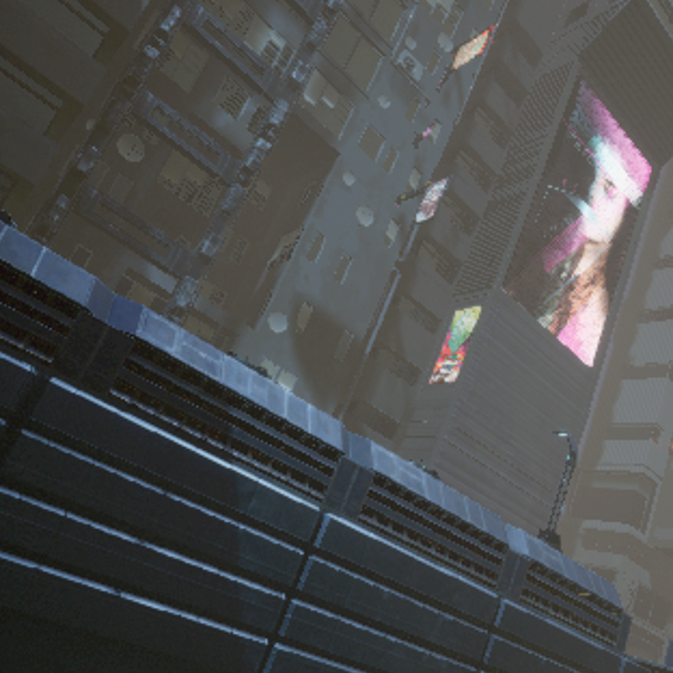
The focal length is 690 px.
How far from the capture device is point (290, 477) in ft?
47.6

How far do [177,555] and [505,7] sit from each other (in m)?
36.0

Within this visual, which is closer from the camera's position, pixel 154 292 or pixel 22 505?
pixel 22 505

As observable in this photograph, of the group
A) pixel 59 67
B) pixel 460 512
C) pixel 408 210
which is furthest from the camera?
pixel 408 210

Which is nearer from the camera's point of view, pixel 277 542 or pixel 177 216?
pixel 277 542

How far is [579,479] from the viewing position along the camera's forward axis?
193ft

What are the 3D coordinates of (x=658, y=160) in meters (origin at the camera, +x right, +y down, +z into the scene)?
(20.22, -10.71, 42.89)

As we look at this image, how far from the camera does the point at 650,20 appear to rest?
1521 inches

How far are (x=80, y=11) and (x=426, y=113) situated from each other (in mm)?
16412

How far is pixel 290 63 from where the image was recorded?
30.7 m

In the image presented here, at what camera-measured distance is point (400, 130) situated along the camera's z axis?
33.6 m

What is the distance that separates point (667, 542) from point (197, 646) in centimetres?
4986

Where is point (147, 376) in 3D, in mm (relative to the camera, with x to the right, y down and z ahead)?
(-3455, 847, 13376)

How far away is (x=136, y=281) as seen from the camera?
88.0 feet

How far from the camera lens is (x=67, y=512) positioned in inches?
463

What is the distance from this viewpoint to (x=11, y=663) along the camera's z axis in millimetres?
11097

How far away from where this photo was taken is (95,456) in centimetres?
1226

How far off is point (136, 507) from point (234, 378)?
3.33 metres

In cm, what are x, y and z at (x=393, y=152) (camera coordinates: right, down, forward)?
(285, -830, 3339)

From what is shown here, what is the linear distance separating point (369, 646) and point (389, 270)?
66.7ft

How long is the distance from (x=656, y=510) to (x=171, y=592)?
5188 centimetres

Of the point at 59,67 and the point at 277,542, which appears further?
the point at 59,67

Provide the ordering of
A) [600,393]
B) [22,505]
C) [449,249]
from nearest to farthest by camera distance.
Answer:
[22,505] < [449,249] < [600,393]
